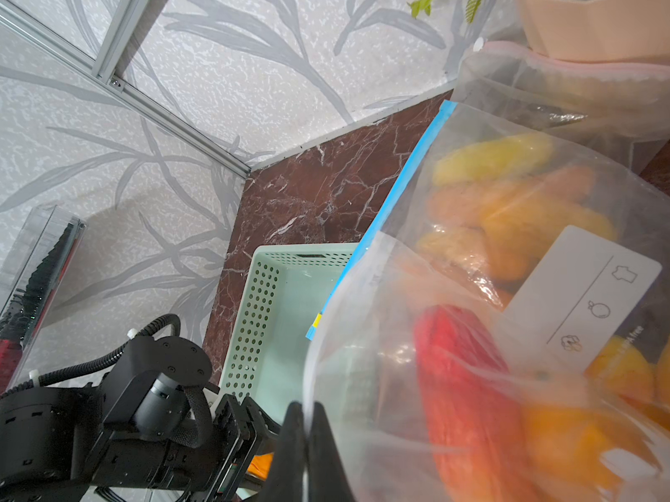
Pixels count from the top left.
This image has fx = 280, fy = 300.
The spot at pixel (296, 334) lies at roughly 50 centimeters from the camera.
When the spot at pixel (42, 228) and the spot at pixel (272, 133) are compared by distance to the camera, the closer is the spot at pixel (42, 228).
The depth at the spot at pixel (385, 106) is 56 centimeters.
